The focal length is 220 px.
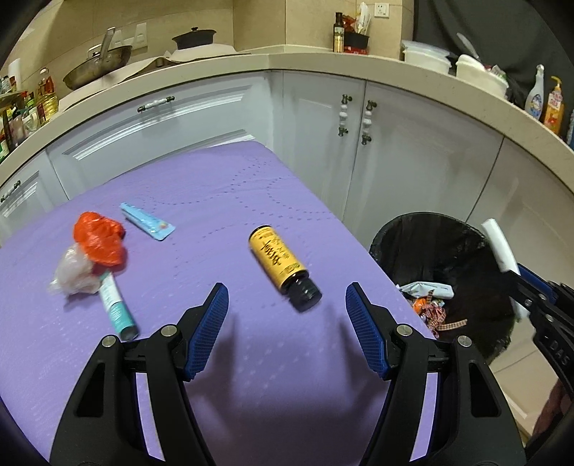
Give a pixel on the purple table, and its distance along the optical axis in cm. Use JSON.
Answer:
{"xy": [215, 214], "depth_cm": 21.8}

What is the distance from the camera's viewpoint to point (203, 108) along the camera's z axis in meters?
0.596

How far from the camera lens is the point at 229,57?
0.518 m

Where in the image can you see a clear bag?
(73, 274)

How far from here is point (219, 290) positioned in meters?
0.106

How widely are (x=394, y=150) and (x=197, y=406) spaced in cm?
56.3

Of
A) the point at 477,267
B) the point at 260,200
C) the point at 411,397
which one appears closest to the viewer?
the point at 411,397

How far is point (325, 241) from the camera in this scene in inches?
7.69

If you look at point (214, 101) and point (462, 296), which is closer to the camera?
point (462, 296)

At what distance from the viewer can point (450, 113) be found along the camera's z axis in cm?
30.0

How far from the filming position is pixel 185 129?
602 mm

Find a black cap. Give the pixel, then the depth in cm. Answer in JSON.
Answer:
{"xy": [304, 293], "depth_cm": 14.0}

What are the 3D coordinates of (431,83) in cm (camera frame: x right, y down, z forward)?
(26.7, -27.9, 27.9)

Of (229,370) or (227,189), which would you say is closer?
(229,370)

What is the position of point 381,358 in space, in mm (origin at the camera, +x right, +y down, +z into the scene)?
(33, 45, 65)

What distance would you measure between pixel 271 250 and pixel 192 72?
64.8 centimetres

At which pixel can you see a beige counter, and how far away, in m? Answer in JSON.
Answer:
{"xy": [323, 60], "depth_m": 0.448}

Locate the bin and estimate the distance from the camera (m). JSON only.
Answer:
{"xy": [430, 247], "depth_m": 0.358}

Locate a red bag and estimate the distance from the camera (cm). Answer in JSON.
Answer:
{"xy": [98, 238], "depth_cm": 14.5}

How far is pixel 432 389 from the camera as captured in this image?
98 mm

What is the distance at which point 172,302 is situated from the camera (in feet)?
0.480

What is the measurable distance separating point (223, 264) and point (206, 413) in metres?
0.117

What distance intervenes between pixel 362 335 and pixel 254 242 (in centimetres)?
10.9
